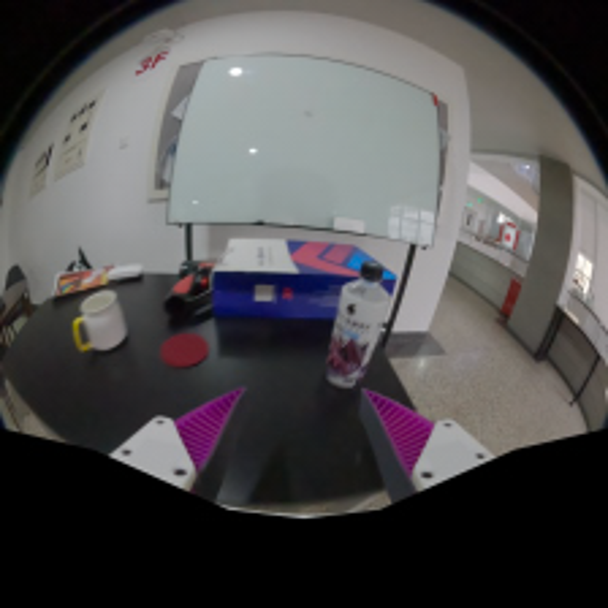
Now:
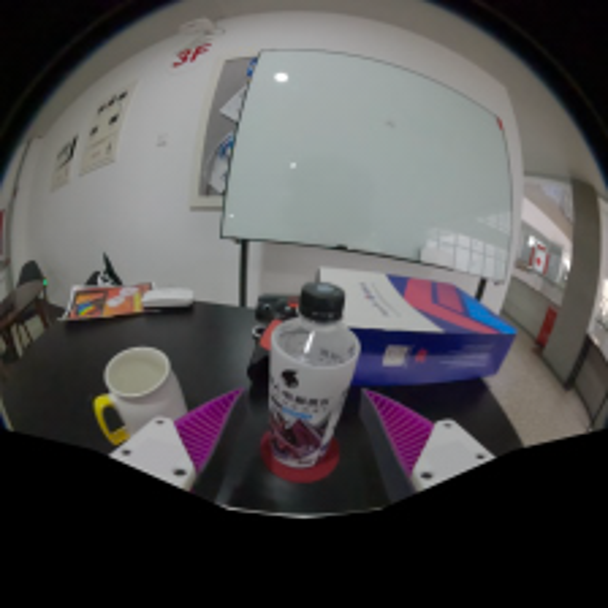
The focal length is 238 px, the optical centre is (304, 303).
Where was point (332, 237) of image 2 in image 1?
[257, 215]
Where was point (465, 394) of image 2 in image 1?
hidden
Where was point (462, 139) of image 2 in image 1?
[384, 118]
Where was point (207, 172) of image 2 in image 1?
[160, 168]
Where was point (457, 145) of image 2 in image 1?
[376, 123]
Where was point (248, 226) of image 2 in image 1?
[190, 212]
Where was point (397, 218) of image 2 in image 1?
[311, 194]
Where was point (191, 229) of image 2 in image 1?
[148, 219]
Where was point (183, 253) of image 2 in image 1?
[143, 241]
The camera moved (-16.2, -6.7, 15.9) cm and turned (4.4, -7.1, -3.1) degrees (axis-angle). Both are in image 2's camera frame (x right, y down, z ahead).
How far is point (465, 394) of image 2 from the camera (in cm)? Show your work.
In image 1: hidden, so can't triangulate
Estimated depth ≈ 33.3 cm
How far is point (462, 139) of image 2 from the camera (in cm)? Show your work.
In image 1: (384, 118)
Lens distortion: too large to triangulate
Estimated depth ≈ 62.1 cm
